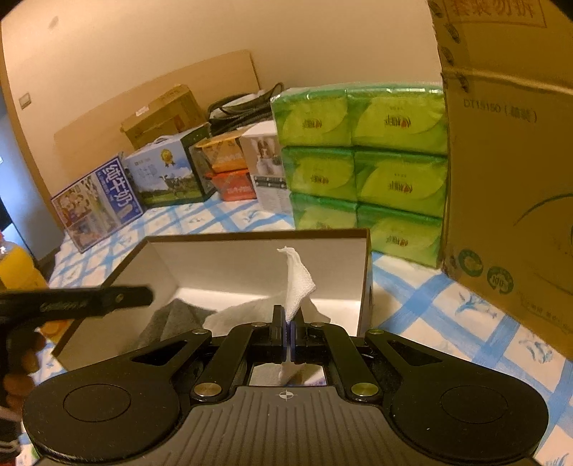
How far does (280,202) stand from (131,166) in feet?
1.836

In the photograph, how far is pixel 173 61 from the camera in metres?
1.233

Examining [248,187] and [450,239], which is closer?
[450,239]

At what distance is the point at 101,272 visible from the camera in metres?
0.587

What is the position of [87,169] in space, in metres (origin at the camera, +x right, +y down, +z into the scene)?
(-1.156, -0.456, 1.210)

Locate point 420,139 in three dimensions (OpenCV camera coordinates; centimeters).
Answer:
(16.1, -12.8, 27.1)

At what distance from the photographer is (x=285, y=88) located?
52.22 inches

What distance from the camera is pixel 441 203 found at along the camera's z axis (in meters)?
0.293

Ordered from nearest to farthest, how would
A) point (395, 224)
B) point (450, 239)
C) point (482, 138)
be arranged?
point (482, 138)
point (450, 239)
point (395, 224)

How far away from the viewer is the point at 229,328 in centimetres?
30.7

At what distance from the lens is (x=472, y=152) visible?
0.212 m

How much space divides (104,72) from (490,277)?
1.868m

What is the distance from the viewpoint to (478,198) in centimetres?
23.2

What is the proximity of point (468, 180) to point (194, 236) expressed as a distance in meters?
0.347

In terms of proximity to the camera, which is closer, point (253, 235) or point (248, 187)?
point (253, 235)

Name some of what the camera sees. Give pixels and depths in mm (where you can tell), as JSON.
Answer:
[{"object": "white cloth", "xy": [295, 283], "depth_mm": 127}, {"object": "orange bottle", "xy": [18, 265]}, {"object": "towel", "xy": [236, 314], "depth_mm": 315}]

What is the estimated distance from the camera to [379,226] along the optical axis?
14.94 inches

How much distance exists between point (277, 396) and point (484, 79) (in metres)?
0.274
